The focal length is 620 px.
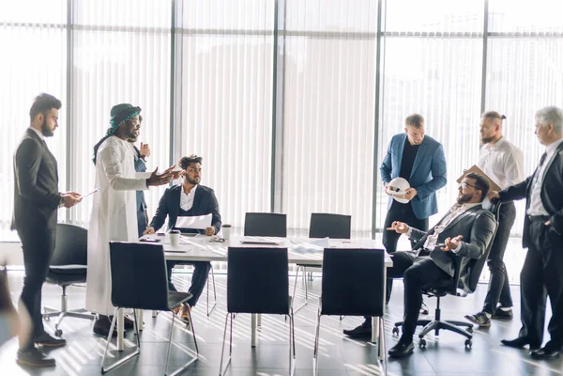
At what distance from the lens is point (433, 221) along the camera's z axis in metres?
7.71

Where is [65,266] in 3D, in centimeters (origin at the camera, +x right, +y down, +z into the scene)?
(-183, 66, 526)

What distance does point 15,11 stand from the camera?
7.33 m

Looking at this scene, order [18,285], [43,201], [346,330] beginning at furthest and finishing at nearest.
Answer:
[18,285] → [346,330] → [43,201]

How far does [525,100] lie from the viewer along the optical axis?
23.7 ft

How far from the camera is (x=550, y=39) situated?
23.5ft

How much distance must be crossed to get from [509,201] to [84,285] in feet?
14.5

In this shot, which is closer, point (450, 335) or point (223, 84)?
point (450, 335)

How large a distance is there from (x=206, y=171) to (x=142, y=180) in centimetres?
277

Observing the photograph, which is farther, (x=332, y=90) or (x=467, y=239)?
(x=332, y=90)

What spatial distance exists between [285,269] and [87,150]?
4243 millimetres

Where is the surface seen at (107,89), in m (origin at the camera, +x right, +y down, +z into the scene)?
(-2.07, -1.17, 7.40)

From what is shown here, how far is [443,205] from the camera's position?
7344 millimetres

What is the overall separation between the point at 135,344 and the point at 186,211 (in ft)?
4.56

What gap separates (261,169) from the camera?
7.48m

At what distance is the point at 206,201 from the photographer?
19.0ft

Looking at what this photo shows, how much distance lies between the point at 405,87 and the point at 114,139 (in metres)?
3.76

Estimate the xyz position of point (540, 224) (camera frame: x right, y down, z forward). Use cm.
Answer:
(193, 27, 464)

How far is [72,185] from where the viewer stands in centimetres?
743

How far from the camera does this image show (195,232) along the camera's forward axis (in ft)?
18.9

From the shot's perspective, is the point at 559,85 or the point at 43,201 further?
the point at 559,85

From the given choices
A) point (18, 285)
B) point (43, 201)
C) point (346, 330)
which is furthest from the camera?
point (18, 285)

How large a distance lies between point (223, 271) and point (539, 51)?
14.9 feet
